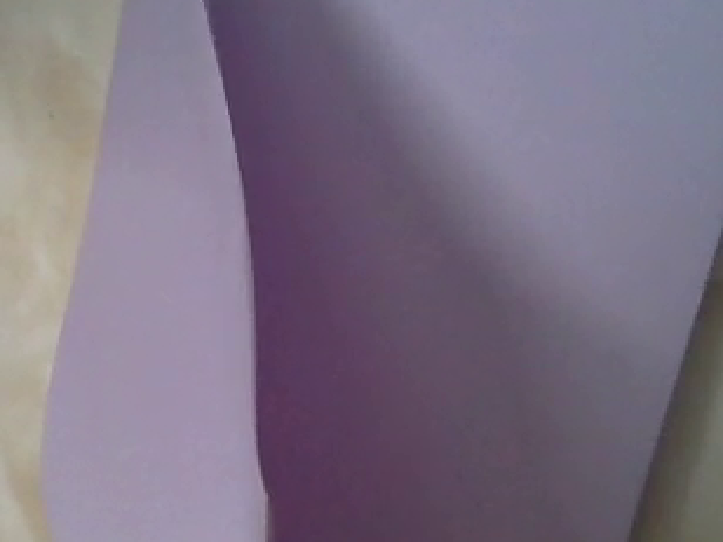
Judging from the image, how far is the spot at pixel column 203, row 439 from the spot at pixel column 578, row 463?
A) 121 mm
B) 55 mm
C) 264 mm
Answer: B)
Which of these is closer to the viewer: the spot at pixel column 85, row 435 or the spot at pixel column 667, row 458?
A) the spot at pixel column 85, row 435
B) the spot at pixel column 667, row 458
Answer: B)
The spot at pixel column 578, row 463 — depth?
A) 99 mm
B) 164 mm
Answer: A)
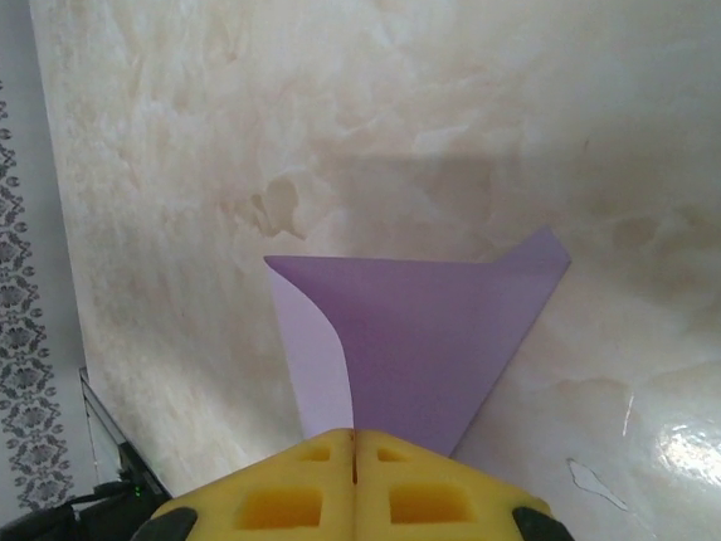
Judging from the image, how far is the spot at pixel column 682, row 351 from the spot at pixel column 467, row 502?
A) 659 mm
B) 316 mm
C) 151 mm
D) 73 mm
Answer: D)
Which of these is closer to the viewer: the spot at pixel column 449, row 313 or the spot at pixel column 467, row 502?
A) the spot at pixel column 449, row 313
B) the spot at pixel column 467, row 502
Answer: B)
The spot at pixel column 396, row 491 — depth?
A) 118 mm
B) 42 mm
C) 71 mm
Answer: C)
